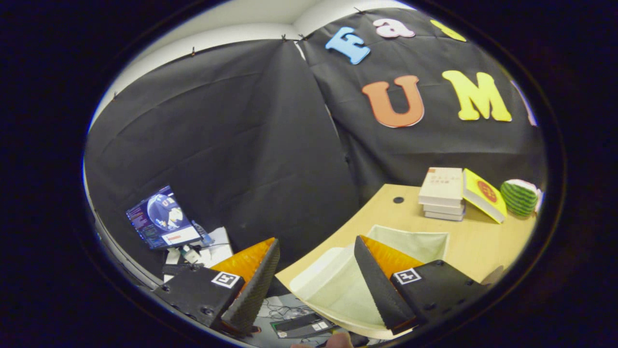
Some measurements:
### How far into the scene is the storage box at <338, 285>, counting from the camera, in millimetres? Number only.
254

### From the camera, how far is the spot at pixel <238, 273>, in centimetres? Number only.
6.9

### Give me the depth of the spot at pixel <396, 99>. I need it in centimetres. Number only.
65.6

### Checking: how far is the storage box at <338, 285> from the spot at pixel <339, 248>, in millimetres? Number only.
244

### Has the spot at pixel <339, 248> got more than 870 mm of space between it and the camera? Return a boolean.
False

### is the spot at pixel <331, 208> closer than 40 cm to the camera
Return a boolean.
False

